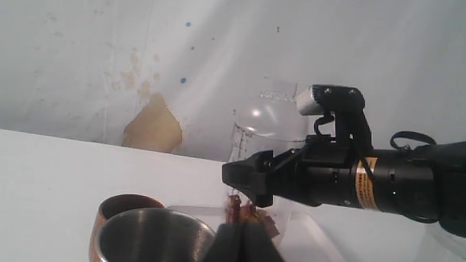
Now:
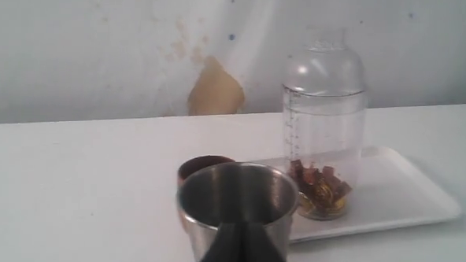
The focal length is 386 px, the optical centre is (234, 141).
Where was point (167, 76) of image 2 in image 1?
[109, 103]
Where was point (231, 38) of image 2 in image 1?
[182, 81]
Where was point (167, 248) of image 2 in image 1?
out of view
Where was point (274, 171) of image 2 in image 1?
[201, 224]
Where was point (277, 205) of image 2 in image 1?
[196, 259]
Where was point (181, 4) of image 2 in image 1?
[139, 38]
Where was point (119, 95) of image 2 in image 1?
[53, 111]
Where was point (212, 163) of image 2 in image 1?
[141, 205]
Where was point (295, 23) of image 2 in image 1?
[244, 82]
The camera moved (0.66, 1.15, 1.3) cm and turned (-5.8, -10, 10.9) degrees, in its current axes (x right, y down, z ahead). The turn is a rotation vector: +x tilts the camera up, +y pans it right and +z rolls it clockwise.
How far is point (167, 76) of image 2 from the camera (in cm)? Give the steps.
In image 1: (109, 103)
Lens distortion: small
Corrected for the turn = (109, 103) rotated by (5.8, 10, -10.9) degrees = (170, 83)
Disparity in y = 83 − 76 = 7 px, too small to triangulate
Estimated depth ≈ 78.2 cm
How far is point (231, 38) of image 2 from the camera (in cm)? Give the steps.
In image 1: (182, 81)
Lens distortion: small
Corrected for the turn = (182, 81) rotated by (5.8, 10, -10.9) degrees = (235, 46)
Disparity in y = 46 − 38 = 8 px, too small to triangulate
Estimated depth ≈ 74.3 cm
